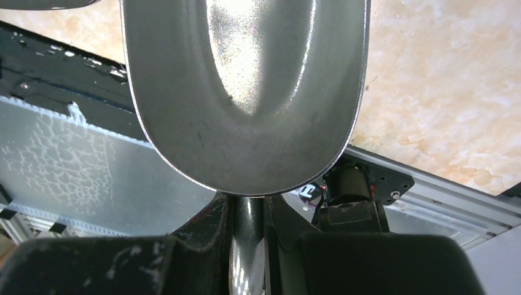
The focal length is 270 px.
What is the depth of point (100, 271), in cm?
3.1
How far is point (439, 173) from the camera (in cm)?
39.2
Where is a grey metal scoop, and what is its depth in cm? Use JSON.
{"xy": [246, 67], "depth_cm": 12.2}
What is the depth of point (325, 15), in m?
0.101
